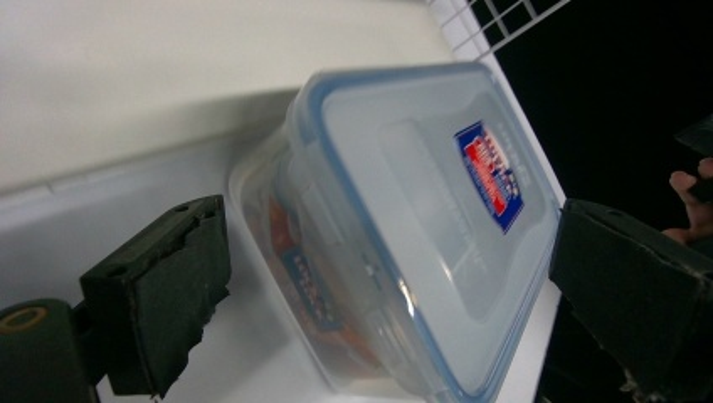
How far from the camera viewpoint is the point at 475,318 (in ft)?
0.441

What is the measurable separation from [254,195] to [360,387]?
0.298 ft

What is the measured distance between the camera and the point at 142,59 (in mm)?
141

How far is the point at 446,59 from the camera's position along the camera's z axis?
0.351 m

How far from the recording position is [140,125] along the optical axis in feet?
0.435

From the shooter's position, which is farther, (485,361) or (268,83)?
(268,83)

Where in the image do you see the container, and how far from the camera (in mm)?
[404,227], 124 mm

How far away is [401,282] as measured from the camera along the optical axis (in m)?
0.112

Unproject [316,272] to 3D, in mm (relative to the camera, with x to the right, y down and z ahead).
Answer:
(-14, 26, 133)

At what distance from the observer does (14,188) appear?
10.2 centimetres

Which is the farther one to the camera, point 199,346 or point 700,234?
point 700,234

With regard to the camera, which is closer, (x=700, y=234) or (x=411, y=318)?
(x=411, y=318)

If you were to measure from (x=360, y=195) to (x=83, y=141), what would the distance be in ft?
0.301

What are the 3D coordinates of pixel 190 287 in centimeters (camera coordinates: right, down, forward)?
(-3.5, 1.8, 7.7)

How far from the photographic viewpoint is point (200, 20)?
167 millimetres

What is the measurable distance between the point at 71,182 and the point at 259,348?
0.087 metres

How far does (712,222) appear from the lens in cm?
29.1
